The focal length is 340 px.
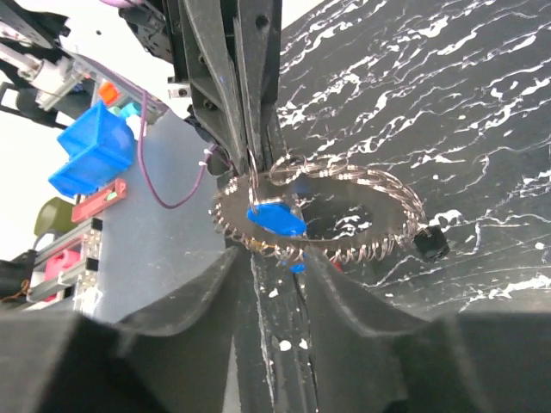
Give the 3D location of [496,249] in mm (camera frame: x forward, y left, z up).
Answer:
(371, -244, -43)

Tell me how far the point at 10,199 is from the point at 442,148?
104.24 inches

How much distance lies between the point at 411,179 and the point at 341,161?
0.368 ft

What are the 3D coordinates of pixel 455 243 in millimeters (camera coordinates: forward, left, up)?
(396, -211, -39)

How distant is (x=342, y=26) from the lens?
628 mm

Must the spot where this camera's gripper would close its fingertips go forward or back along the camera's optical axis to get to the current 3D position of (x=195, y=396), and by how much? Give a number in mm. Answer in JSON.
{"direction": "back", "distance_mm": 84}

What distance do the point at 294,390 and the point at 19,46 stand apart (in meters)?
1.436

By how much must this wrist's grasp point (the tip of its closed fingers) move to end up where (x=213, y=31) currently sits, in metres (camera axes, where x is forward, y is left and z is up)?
(0.030, 0.032, 0.115)

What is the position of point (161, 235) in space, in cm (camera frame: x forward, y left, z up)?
(70.3, 23.9, -5.3)

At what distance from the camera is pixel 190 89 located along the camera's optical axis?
22.0 centimetres

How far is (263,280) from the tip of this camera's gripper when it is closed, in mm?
387

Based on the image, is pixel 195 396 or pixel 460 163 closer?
pixel 195 396

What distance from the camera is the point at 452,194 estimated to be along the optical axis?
417mm

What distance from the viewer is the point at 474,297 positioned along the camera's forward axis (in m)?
0.365

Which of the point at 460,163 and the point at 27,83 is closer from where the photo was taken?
the point at 460,163

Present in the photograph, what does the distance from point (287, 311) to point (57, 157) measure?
103.97 inches

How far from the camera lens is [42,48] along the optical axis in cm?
122.8

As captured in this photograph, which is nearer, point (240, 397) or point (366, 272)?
point (366, 272)

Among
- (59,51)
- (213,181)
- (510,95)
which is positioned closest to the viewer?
(510,95)

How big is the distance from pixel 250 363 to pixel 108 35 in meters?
0.495

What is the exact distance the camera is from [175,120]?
833 millimetres

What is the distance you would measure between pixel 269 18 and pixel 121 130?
0.809m

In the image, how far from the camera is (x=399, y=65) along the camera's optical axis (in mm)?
528

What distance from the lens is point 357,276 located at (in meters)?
0.445

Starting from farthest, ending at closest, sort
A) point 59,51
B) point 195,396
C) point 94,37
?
1. point 59,51
2. point 94,37
3. point 195,396

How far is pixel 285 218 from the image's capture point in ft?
0.623

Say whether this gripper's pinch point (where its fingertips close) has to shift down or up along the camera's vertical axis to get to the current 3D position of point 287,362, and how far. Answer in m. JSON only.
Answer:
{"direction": "down", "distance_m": 0.188}
